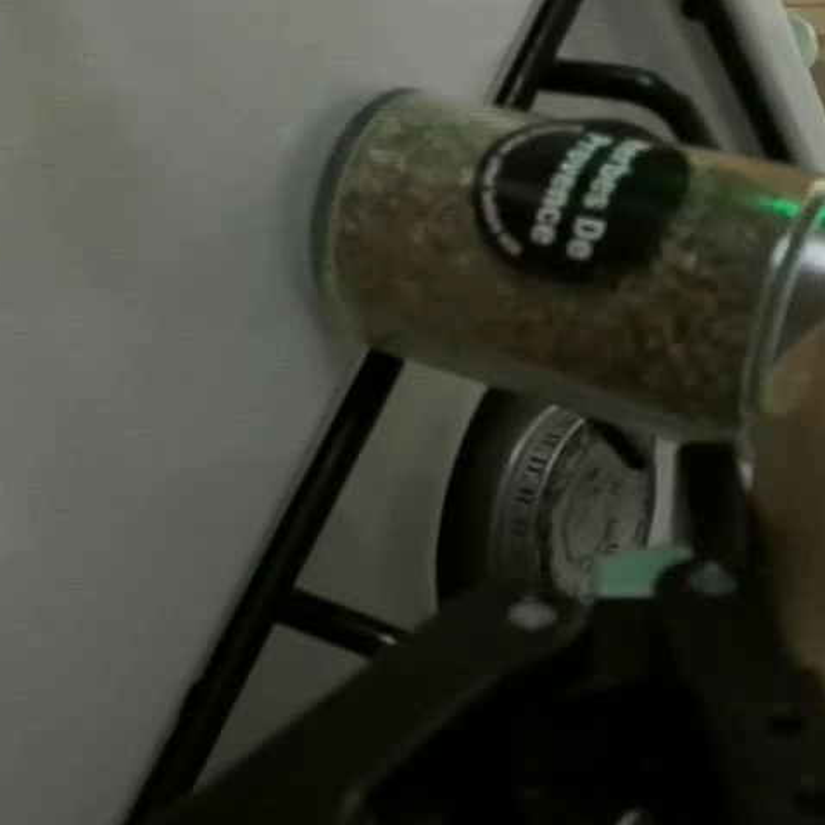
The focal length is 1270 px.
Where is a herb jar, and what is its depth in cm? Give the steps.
Position in the image: (601, 266)
Endpoints: (592, 414), (658, 139)
Size in the image = √((658 - 592)² + (414 - 139)²) = 283 px
True size ≈ 3.9 cm
Distance from the camera = focal length · true size / size in the image = 1270 · 3.9 / 283 = 17.5 cm
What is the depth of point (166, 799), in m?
0.197
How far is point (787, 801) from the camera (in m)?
0.088
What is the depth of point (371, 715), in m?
0.105
